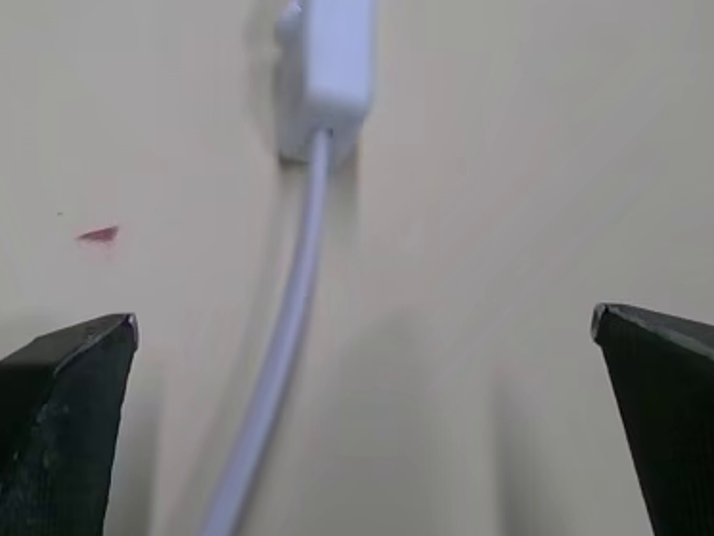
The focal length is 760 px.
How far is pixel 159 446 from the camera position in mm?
130

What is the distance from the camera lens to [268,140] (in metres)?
0.164

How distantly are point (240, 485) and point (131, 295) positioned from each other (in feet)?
0.133

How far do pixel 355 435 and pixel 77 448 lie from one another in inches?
2.93

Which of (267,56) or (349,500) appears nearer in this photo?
(349,500)

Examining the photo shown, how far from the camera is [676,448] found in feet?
0.277

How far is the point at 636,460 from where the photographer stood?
96 mm

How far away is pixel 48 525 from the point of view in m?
0.068

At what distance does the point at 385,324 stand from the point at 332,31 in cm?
6.0

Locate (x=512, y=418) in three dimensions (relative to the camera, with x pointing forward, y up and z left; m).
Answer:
(0.158, -0.031, -0.032)

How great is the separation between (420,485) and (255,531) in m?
0.034

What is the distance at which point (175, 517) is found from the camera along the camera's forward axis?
0.414 ft

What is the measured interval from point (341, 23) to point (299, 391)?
7.4 centimetres

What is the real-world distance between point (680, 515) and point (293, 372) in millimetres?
78

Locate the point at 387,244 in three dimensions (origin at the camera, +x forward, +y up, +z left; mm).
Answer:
(164, 5, -6)

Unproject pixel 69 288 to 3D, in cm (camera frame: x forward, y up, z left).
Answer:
(13.6, -0.4, 5.3)

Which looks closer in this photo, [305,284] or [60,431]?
[60,431]

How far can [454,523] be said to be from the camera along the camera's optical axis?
145 mm

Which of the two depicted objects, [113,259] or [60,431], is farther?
[113,259]

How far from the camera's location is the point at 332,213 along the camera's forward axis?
0.534ft

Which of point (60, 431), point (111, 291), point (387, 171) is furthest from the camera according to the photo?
point (387, 171)

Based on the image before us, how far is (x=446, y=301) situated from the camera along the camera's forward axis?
0.536 feet

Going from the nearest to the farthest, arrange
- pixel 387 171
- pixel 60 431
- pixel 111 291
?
1. pixel 60 431
2. pixel 111 291
3. pixel 387 171
